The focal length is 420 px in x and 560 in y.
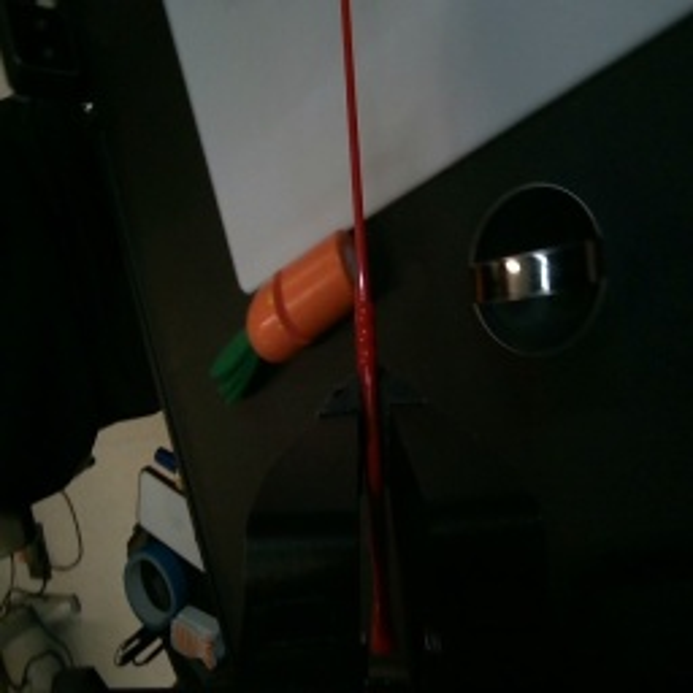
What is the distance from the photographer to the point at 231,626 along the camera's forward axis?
0.34 metres

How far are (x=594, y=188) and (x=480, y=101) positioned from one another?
6.3 cm

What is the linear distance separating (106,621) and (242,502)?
152.3 cm

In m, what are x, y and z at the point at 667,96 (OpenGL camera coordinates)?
(0.135, 0.080, -0.178)

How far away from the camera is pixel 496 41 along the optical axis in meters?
0.21

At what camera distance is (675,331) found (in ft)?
0.61

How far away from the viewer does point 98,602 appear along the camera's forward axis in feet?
4.84

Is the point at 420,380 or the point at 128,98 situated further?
the point at 128,98

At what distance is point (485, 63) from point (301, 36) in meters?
0.11

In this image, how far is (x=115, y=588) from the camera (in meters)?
1.43

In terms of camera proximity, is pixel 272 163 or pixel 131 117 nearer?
pixel 272 163

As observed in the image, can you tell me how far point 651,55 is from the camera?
0.588ft

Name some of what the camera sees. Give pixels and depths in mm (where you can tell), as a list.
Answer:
- red knife (366,339)
- toy carrot (293,304): 244 mm

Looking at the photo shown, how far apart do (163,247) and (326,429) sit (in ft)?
0.91

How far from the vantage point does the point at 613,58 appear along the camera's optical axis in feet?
0.61

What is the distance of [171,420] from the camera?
34.8 cm

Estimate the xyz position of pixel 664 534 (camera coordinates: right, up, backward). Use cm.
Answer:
(14.7, -6.6, -19.6)

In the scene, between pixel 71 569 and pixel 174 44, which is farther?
pixel 71 569
